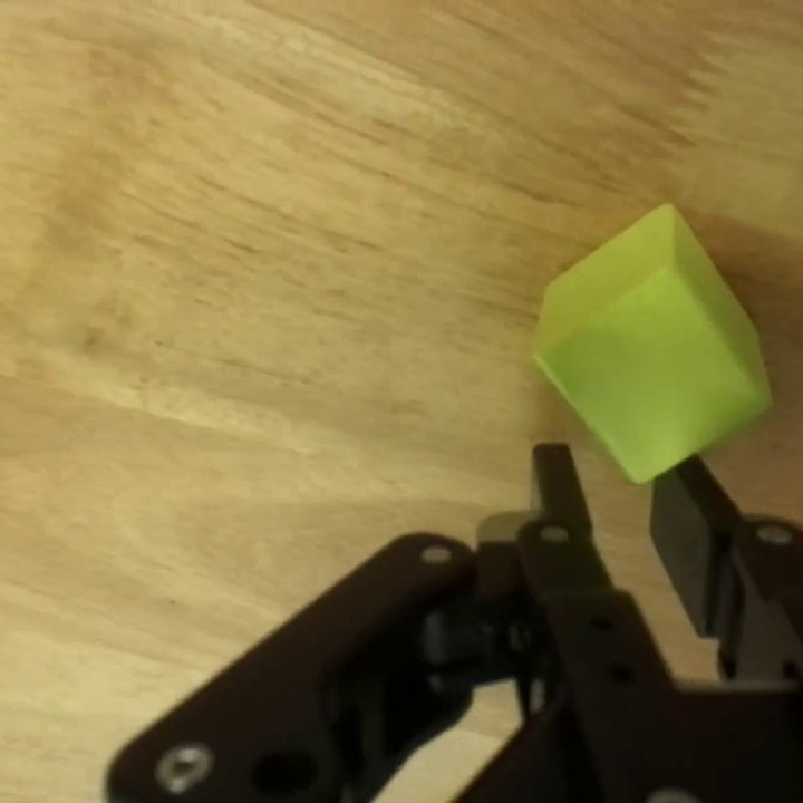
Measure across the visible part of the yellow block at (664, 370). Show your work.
True size ≈ 4.1 cm
Endpoints: (585, 256), (715, 443)
Size in the image = sqrt((715 - 585)^2 + (443 - 256)^2) = 228 px
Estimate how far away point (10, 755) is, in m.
0.23
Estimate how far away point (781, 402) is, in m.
0.17
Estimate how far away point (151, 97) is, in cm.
14.7
